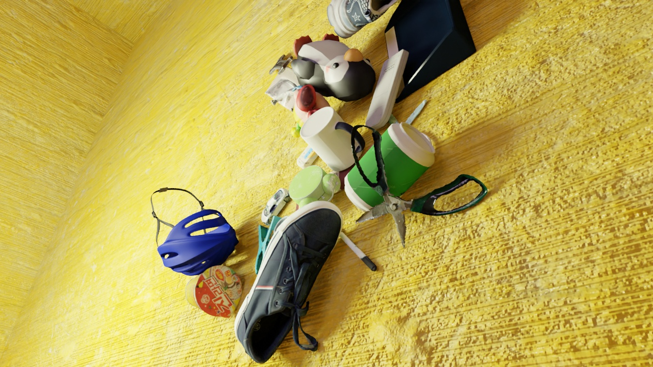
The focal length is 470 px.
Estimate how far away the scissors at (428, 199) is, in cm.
68.1
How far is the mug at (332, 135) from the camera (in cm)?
86.9
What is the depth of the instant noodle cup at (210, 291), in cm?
98.4
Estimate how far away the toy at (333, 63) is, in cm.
97.6
